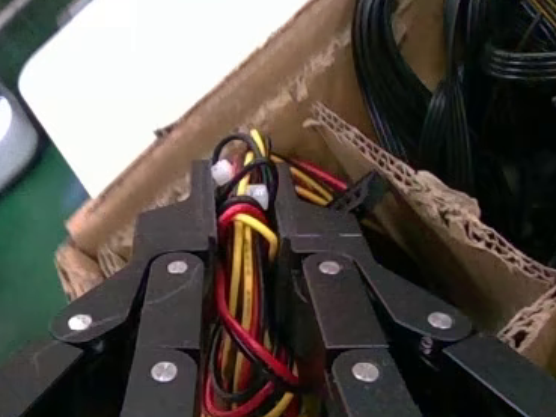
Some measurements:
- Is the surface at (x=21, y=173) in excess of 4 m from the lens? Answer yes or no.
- no
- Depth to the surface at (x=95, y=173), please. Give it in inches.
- Approximately 26.1 in.
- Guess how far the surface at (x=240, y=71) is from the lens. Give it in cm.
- Estimated at 20.1 cm.
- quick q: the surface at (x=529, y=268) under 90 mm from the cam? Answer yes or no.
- no
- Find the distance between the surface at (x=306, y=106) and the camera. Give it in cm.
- I'd estimate 20.6 cm.
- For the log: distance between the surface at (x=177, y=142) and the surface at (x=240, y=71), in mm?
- Around 29 mm.
